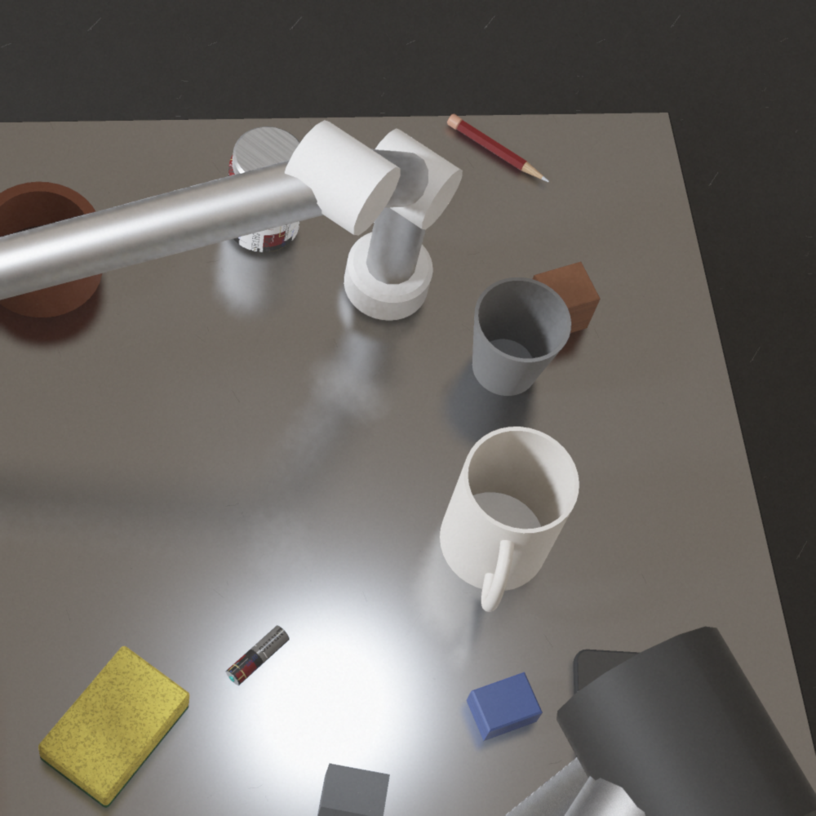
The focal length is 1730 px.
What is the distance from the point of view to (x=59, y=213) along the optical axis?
1.36 m

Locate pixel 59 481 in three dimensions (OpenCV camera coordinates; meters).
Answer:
(-0.258, 0.054, 1.280)

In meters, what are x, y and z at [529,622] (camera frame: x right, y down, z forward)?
(0.090, 0.158, 1.279)

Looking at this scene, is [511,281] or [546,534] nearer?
[546,534]

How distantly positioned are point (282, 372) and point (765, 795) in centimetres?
66.5

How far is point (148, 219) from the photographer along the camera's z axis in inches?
43.73

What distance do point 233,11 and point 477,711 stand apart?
1.36 meters

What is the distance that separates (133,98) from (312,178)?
3.961 feet

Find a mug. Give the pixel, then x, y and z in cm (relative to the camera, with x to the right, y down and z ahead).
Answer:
(515, 497), at (8.2, 6.8, 131.8)

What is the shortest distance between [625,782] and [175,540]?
0.56m

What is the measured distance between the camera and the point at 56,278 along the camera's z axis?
3.710 ft

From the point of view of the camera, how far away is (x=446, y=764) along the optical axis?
4.004 feet

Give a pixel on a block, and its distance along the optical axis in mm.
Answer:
(503, 706), 1221 mm

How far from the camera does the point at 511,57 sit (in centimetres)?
235.1

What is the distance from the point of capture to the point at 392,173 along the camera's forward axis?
110.0 cm

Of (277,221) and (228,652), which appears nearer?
(277,221)

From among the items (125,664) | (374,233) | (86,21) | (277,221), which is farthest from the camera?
(86,21)

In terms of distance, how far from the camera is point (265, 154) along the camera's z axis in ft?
4.34

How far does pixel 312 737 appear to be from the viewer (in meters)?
1.22
